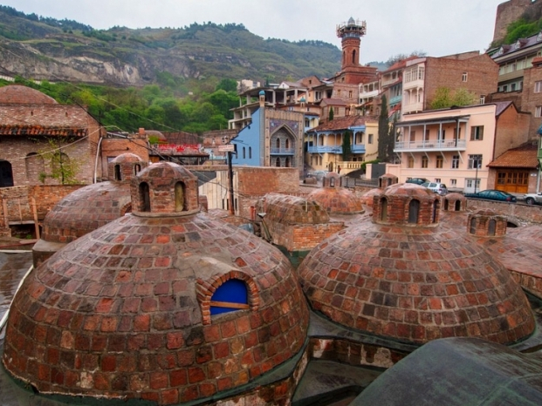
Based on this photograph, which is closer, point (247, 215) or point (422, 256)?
point (422, 256)

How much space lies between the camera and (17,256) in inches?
769

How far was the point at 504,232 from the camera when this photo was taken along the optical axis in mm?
16991

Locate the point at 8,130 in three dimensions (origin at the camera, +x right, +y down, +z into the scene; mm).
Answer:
(-20162, -5593, 26423)

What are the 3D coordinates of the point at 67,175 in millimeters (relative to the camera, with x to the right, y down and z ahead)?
(-16259, -2199, 27682)

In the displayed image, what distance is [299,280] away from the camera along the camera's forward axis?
10.6m

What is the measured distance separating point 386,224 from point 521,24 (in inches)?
3178

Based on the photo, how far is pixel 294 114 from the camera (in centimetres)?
5440

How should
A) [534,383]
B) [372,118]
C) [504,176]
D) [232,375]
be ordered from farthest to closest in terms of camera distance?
[372,118], [504,176], [232,375], [534,383]

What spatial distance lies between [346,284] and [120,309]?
18.3 ft

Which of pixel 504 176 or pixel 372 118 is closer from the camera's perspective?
pixel 504 176

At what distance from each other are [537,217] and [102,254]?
31.9m

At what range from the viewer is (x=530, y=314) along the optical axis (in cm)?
978

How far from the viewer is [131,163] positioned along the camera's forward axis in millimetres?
16920

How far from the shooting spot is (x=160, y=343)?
6.23 m

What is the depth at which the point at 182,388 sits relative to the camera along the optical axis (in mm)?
6263

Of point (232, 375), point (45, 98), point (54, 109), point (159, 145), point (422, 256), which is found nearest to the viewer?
point (232, 375)

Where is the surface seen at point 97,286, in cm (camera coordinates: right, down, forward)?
(-337, 162, 674)

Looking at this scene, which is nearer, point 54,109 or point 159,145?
point 54,109

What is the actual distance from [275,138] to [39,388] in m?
49.0

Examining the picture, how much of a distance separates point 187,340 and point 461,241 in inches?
305

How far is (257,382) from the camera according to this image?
22.4 feet

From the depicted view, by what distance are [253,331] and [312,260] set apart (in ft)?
13.7
